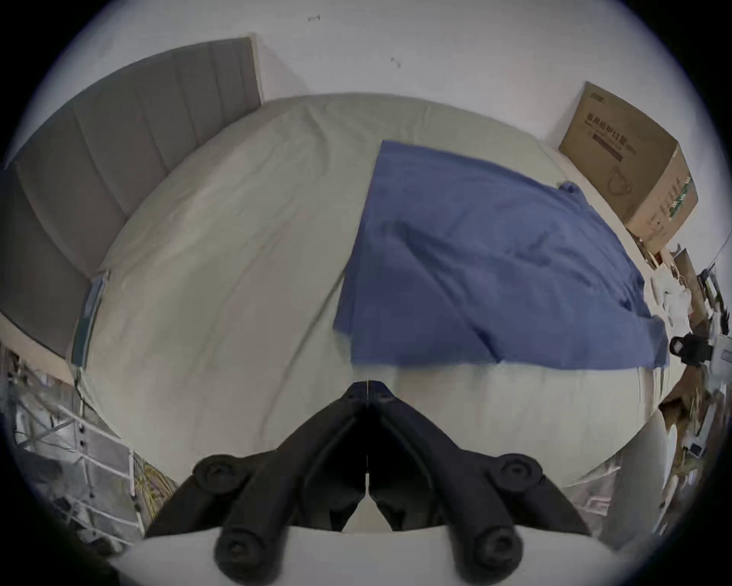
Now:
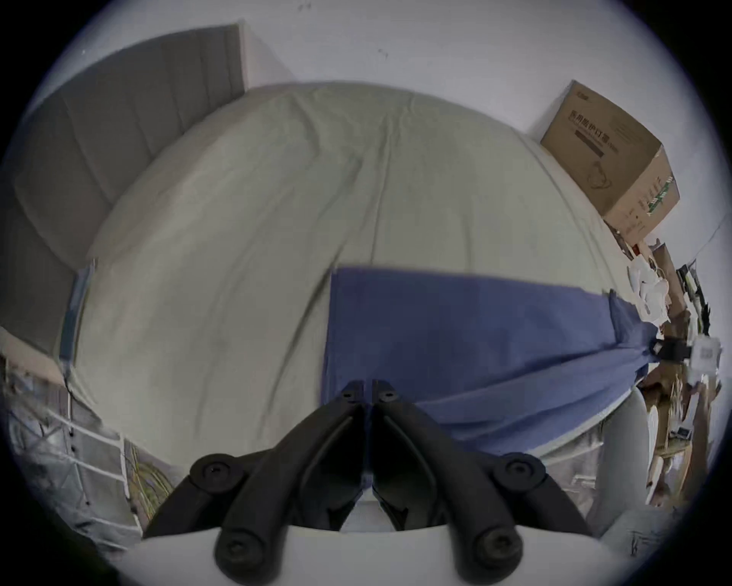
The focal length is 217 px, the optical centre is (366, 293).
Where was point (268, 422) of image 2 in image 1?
[265, 438]
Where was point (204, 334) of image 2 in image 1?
[208, 346]
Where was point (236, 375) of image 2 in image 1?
[236, 389]
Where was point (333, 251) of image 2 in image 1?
[340, 267]
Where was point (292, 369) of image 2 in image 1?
[292, 386]
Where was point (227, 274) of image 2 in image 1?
[234, 287]
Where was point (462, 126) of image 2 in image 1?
[477, 134]
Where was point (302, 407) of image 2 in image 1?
hidden
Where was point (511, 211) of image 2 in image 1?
[529, 220]
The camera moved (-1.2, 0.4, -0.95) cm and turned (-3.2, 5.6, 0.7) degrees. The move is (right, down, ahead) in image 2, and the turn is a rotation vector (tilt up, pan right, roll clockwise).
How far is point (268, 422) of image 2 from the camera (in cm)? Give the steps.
In image 1: (265, 438)
Lens distortion: too large to triangulate
Estimated depth ≈ 13.0 cm
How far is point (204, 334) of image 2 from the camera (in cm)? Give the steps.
In image 1: (208, 346)
Lens distortion: too large to triangulate
Estimated depth ≈ 14.9 cm
